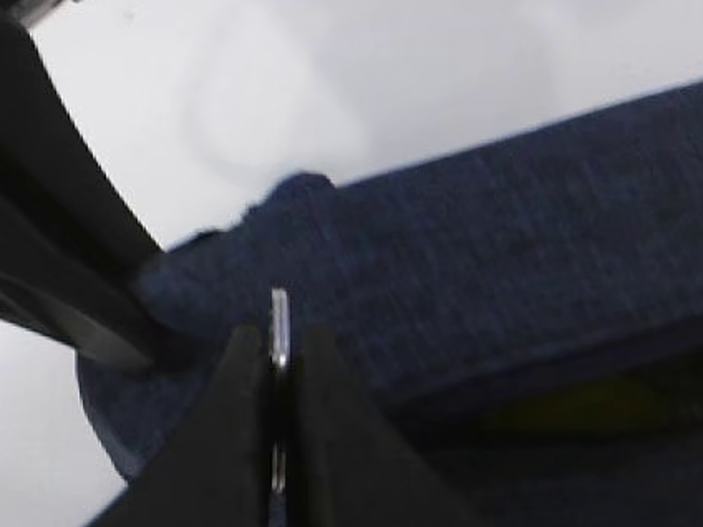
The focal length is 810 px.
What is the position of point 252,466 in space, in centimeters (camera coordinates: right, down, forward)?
(-1.0, 2.0, 8.2)

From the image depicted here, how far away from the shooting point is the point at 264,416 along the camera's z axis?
94 mm

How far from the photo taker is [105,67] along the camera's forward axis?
42.4cm

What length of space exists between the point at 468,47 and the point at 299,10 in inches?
3.64

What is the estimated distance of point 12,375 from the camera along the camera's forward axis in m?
0.37

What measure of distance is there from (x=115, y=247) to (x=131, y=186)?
0.26 meters

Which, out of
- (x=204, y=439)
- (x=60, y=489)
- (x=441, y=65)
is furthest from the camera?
(x=441, y=65)

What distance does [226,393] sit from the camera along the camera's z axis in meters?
0.10

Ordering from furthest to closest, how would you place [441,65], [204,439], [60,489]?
[441,65] → [60,489] → [204,439]

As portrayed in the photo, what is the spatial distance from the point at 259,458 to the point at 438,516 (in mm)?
22

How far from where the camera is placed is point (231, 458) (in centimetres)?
8.3

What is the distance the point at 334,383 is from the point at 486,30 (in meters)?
0.36

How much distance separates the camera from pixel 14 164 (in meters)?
0.15

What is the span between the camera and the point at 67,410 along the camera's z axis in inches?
14.27

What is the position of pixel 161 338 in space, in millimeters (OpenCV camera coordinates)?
(-35, 14, 151)

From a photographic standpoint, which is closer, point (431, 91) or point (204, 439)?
point (204, 439)

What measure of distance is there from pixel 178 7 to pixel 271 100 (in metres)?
0.08

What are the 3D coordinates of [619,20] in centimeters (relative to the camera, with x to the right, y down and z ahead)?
(13.6, -12.4, 42.2)

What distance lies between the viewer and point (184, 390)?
0.498 feet

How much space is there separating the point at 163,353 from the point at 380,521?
0.09 meters

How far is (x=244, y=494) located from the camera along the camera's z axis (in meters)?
0.08

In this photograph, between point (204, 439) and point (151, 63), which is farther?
point (151, 63)
